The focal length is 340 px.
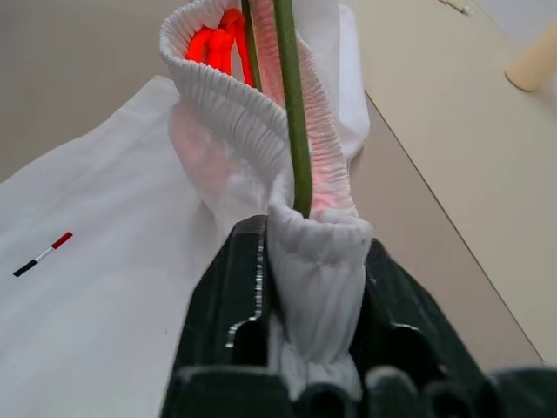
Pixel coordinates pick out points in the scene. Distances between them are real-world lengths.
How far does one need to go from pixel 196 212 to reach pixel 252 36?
130 mm

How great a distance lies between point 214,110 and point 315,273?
2.65 inches

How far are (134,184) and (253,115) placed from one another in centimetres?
16.2

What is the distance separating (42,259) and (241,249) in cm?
18.0

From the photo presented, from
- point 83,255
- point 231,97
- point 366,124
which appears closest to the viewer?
point 231,97

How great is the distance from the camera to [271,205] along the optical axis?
0.06m

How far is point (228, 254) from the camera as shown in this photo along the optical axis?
0.06 metres

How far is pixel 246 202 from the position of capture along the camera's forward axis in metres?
0.12

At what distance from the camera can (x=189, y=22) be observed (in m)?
0.13

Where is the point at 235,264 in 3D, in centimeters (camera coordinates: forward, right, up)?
(6.1, -0.7, -1.0)

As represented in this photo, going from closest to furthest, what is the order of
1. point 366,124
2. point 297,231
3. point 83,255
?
1. point 297,231
2. point 83,255
3. point 366,124

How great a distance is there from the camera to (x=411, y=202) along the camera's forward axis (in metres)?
0.30

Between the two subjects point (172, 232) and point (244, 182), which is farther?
point (172, 232)

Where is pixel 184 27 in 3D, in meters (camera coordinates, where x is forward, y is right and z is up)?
(0.129, -0.034, 0.068)

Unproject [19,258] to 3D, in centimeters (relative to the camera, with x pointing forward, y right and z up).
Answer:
(18.9, -14.2, -2.8)

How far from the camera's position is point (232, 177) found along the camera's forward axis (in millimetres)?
123

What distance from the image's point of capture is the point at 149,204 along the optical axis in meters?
0.23

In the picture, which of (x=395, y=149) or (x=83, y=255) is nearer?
(x=83, y=255)

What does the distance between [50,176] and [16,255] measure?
51mm

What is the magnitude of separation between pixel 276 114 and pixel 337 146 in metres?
0.02

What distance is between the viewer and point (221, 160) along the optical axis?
124 millimetres

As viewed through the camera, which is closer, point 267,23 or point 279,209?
point 279,209

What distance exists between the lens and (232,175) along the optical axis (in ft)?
0.40
